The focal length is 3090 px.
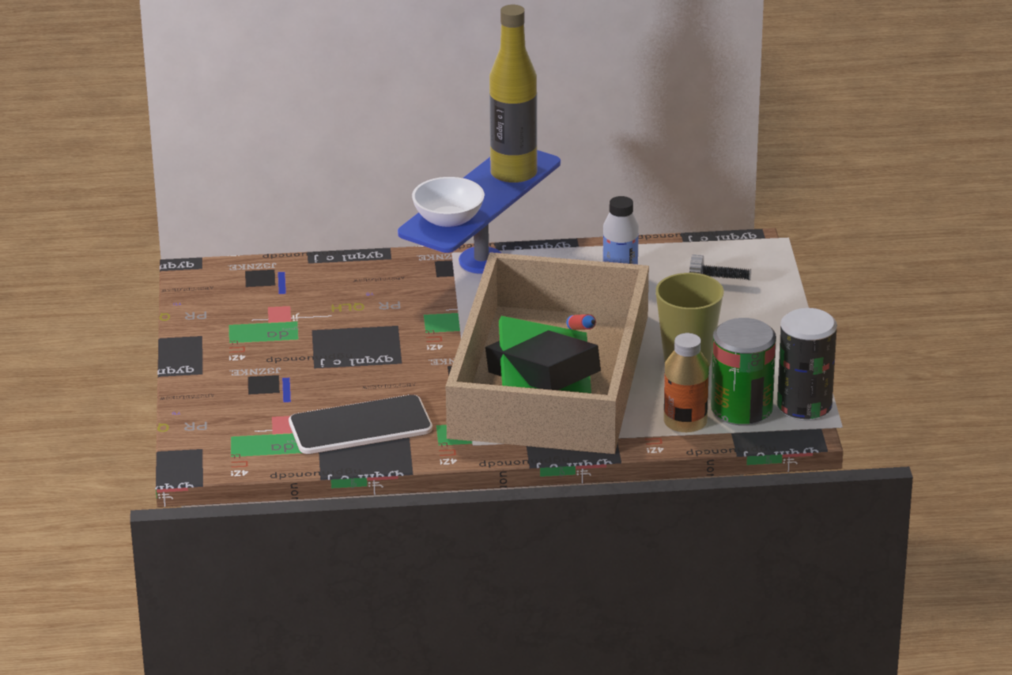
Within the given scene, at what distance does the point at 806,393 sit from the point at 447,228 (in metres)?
0.51

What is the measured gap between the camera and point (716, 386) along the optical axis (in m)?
3.65

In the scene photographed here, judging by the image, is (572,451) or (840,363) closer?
(572,451)

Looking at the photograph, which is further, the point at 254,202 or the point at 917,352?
the point at 917,352

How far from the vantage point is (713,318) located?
371.6cm

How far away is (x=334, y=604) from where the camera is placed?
3.29 m

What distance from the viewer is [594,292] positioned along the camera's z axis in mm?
3848

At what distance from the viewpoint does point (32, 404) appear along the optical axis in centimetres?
485.5

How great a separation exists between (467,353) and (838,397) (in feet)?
4.28

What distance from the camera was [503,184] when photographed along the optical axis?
3.94m

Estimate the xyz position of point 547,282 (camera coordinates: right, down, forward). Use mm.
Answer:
(52, -68, 3851)

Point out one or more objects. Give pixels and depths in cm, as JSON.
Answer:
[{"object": "bottle", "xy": [621, 232], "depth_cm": 387.9}, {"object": "cup", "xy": [689, 310], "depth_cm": 369.3}]

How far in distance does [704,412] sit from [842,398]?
4.043ft

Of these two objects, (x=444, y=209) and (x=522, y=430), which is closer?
(x=522, y=430)

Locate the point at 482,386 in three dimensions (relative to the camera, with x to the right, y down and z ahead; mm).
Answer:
(-27, 57, 3606)

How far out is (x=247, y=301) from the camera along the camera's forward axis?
153.70 inches

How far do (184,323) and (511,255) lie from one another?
417mm

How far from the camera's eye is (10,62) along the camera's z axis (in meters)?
5.81
